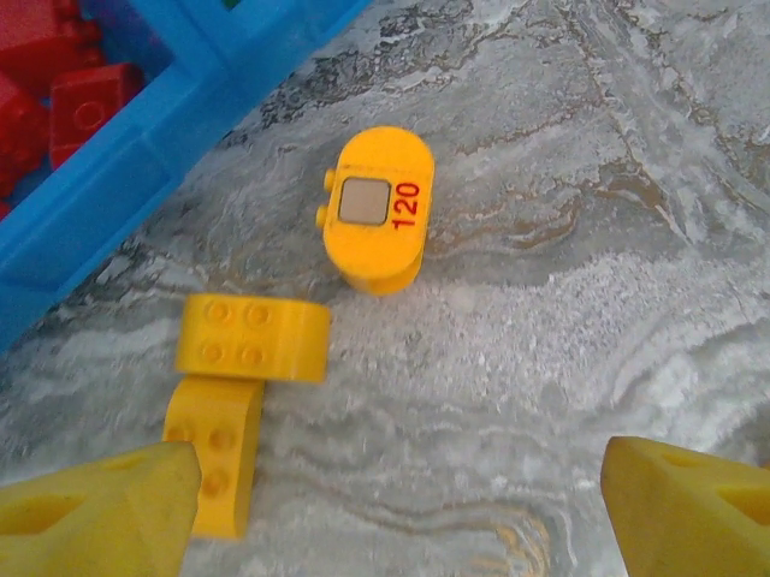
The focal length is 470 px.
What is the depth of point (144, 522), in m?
0.075
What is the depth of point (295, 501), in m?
0.190
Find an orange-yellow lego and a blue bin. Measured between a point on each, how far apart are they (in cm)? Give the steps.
Orange-yellow lego: at (373, 221), depth: about 18.0 cm
Blue bin: at (212, 59), depth: about 16.6 cm
Offset in the image plane: about 8.0 cm
Depth offset = 18.0 - 16.6 = 1.4 cm
Distance = sqrt(offset in the image plane^2 + depth offset^2) = sqrt(8.0^2 + 1.4^2) = 8.1 cm
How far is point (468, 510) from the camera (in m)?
0.186
